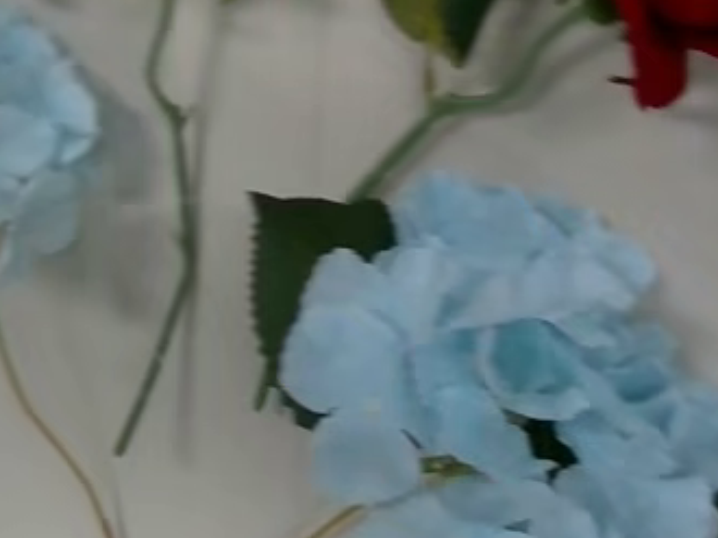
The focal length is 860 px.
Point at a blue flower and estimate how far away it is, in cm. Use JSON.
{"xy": [431, 386], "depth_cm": 25.7}
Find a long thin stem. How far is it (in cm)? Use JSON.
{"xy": [177, 125], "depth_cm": 39.1}
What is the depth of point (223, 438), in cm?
41.5
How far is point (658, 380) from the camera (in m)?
0.285
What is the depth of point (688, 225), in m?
0.293
